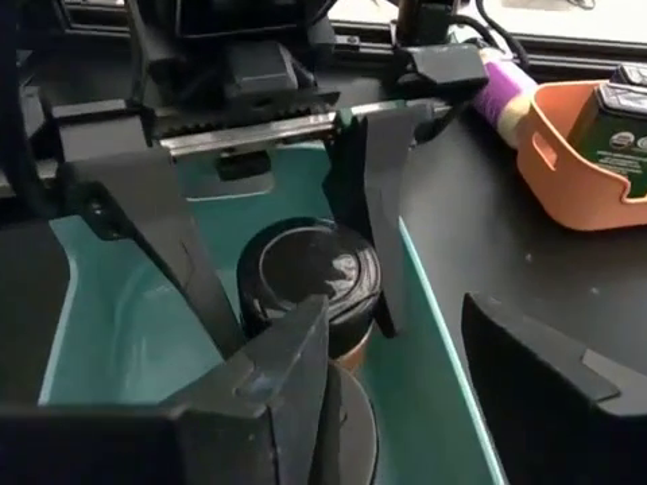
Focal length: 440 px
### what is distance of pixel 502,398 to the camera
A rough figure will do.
Approx. 8 centimeters

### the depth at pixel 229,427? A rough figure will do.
Approx. 5 centimeters

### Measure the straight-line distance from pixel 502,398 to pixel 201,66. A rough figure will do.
Approx. 13 centimeters

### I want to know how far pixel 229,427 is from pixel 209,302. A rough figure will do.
Approx. 9 centimeters

